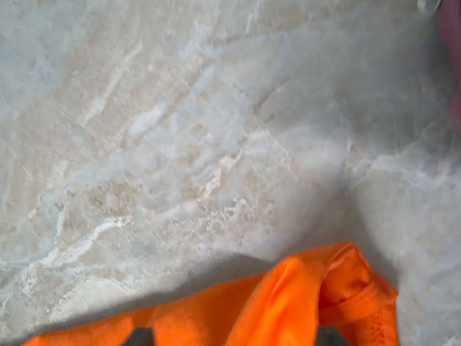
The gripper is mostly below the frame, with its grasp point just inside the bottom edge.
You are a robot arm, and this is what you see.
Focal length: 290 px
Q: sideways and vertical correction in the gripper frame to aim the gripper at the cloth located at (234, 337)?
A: 3 millimetres to the right; 53 millimetres down
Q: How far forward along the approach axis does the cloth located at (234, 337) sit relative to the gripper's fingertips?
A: Around 41 millimetres
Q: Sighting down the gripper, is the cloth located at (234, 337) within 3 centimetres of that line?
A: No
